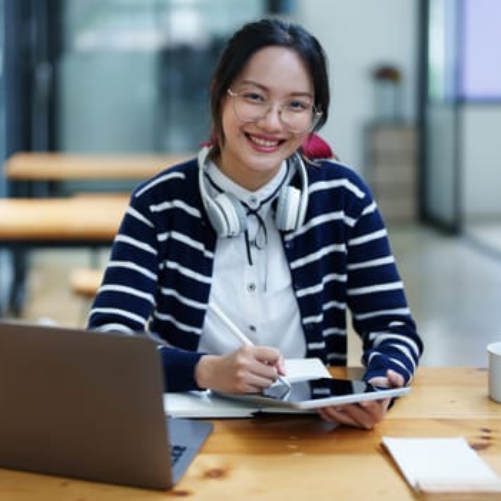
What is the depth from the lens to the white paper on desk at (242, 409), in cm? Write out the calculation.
Edges: (164, 408), (329, 373)
True size parallel to the image plane ≈ 21.4 cm
Size in pixels = √((329 − 164)² + (408 − 373)²) = 169 px
Focal length ≈ 1740 px
Depth = focal length × true size / size in pixels = 1740 × 21.4 / 169 = 220.3 cm
